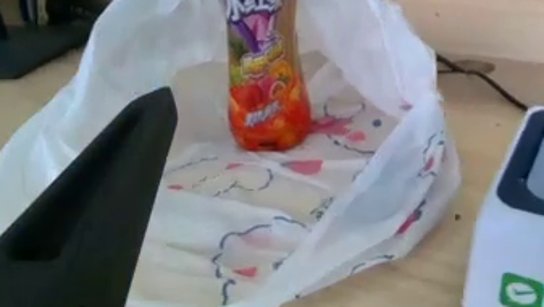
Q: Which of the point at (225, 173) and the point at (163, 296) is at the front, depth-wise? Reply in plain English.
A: The point at (163, 296) is closest.
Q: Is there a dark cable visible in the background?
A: Yes, there is.
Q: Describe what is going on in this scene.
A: A colourful drink bottle with fruit artwork stands in an open white plastic bag on a light wooden surface. A black gripper finger reaches in from the left, and part of a white and dark blue object shows at the right edge.
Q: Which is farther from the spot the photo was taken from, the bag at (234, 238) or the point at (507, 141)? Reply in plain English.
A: Looks like the point at (507, 141).
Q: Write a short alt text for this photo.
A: A fruit drink bottle stands in an open, printed white plastic bag on a tabletop.
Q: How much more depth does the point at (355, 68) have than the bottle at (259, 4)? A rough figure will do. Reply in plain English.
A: Estimated 7 centimetres.
